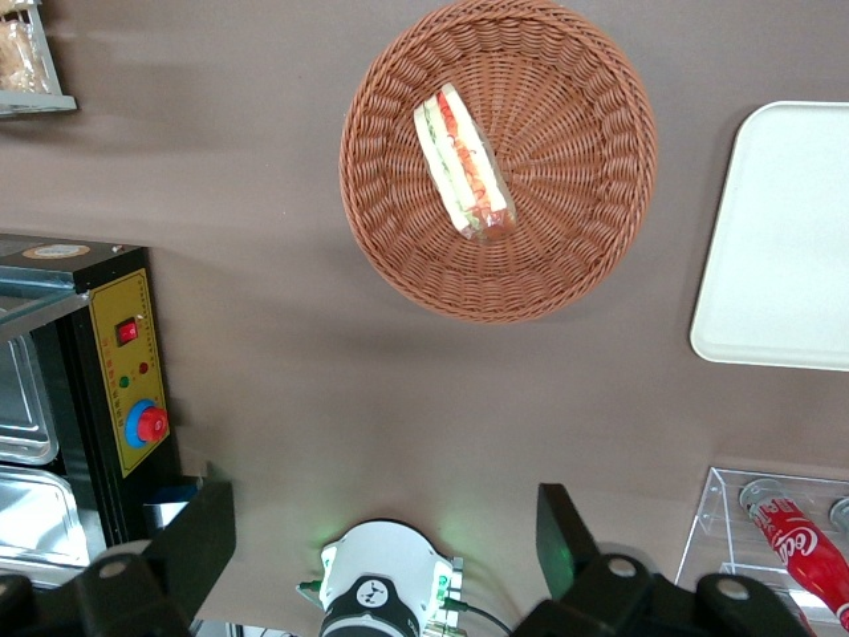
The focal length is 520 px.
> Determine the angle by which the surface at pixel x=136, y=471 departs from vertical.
Approximately 3°
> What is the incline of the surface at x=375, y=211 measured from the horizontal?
Approximately 60°
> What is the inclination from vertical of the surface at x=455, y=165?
Approximately 47°
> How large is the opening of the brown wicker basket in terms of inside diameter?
Approximately 10.8 in
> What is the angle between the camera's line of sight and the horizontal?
Approximately 68°
